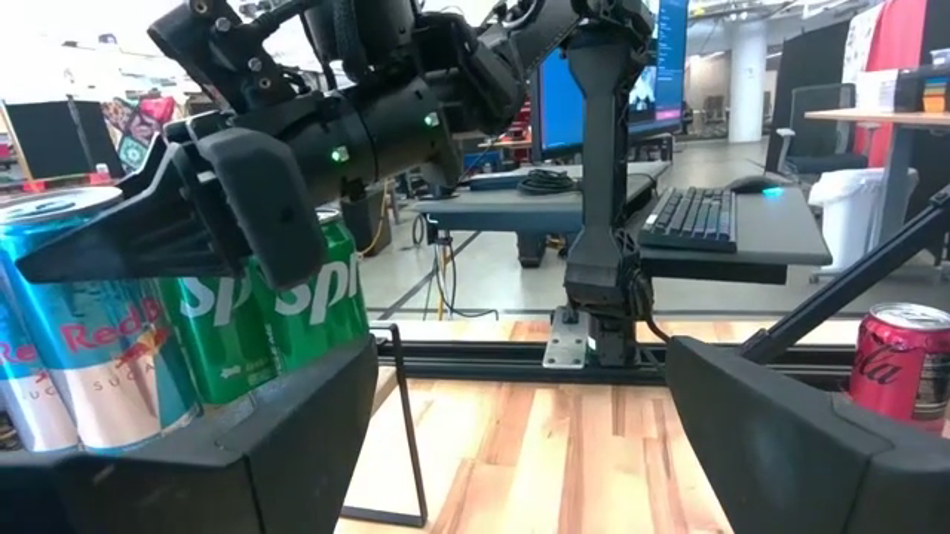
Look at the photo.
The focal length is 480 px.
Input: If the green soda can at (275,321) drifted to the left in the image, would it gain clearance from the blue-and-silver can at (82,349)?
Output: No
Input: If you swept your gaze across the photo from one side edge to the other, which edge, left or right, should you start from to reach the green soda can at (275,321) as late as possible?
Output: Right
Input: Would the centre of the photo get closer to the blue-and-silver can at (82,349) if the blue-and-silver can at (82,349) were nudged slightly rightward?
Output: Yes
